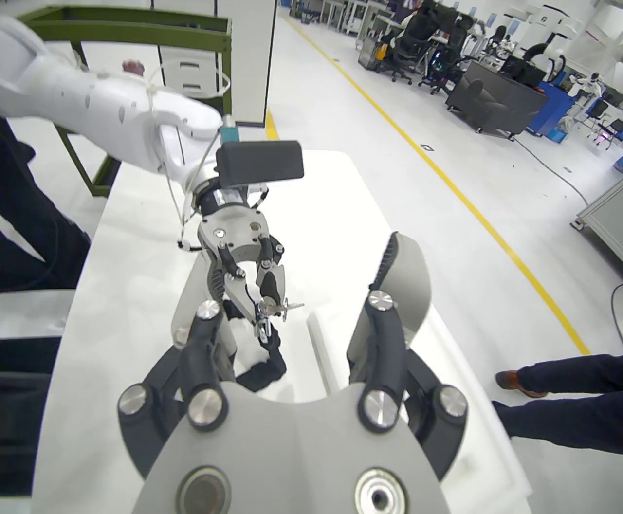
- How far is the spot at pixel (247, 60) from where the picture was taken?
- 160.2 cm
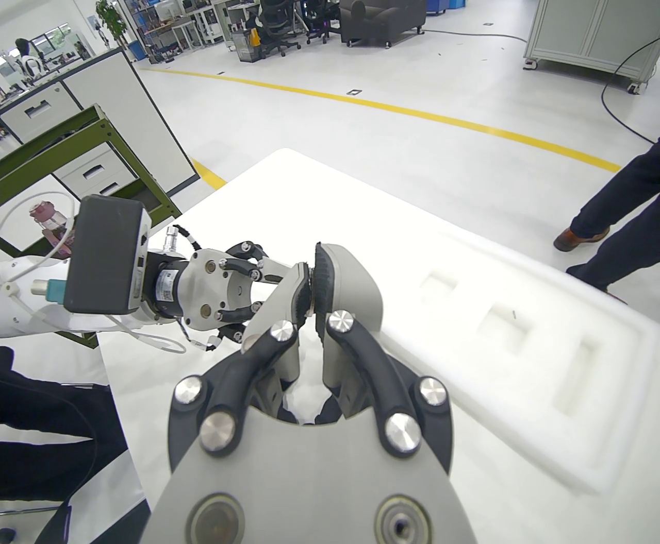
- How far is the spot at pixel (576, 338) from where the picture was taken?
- 25.4 cm
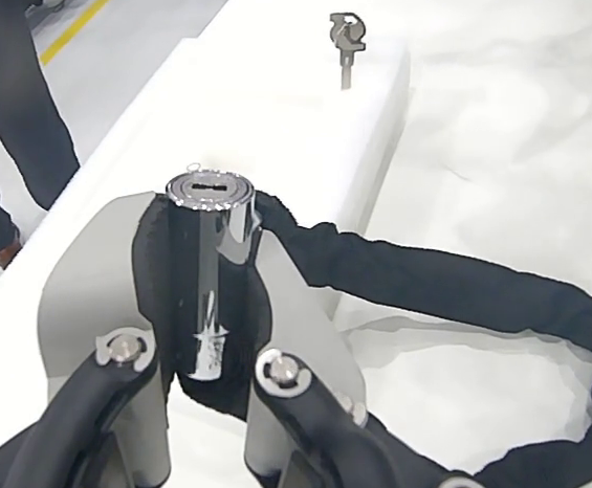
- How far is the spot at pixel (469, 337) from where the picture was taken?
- 28.4 cm
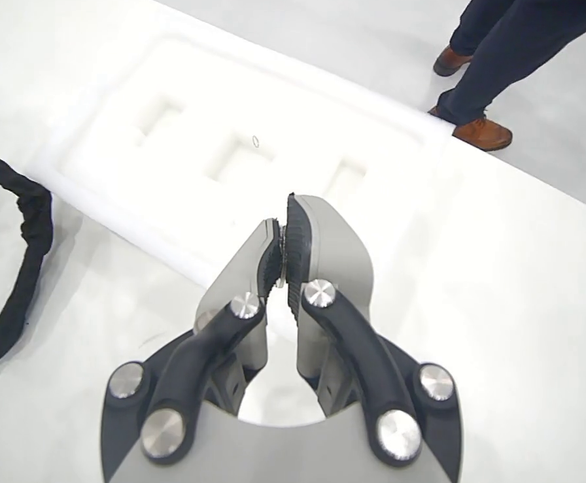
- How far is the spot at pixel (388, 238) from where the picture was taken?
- 22.5 cm
